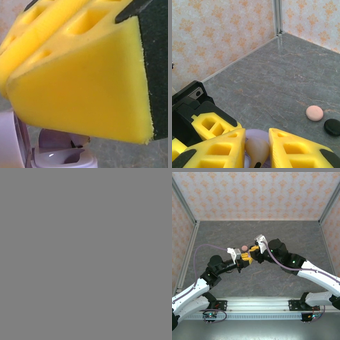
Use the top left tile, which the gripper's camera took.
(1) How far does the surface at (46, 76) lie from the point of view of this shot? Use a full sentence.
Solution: In camera coordinates, the surface at (46, 76) has a depth of 63 mm.
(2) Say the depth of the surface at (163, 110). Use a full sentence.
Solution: The distance from the camera to the surface at (163, 110) is 68 mm.
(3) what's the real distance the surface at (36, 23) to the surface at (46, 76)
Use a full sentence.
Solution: The actual distance between the surface at (36, 23) and the surface at (46, 76) is close to 31 mm.
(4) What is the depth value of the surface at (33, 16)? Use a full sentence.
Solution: The photo places the surface at (33, 16) at a depth of 98 mm.
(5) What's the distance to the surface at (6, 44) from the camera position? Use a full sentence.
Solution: Seen from the camera, the surface at (6, 44) lies at a depth of 89 mm.
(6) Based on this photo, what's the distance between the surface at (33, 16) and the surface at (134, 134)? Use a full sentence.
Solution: Measured point to point, the surface at (33, 16) and the surface at (134, 134) are 60 mm apart.
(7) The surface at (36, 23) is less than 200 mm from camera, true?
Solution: Yes
